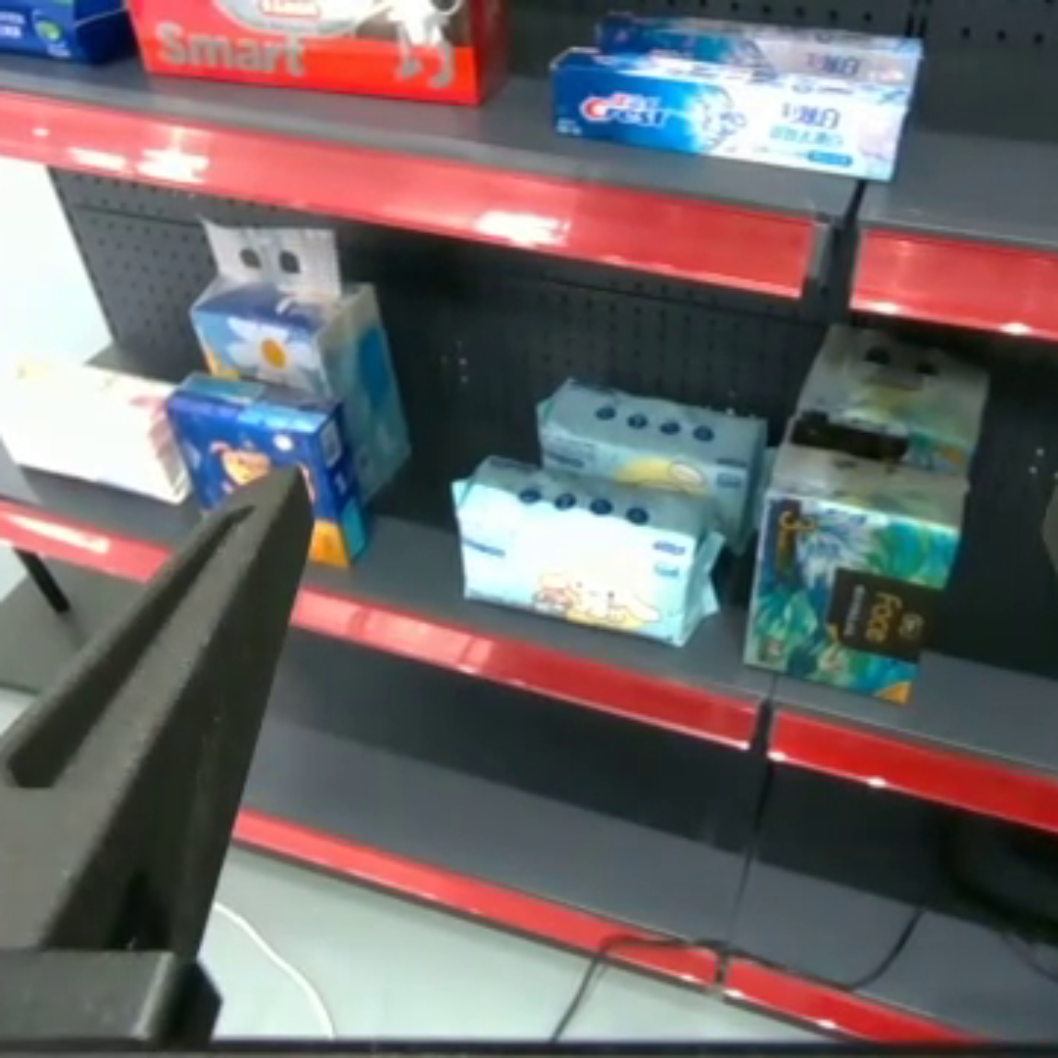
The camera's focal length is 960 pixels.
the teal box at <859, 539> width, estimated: 126 millimetres
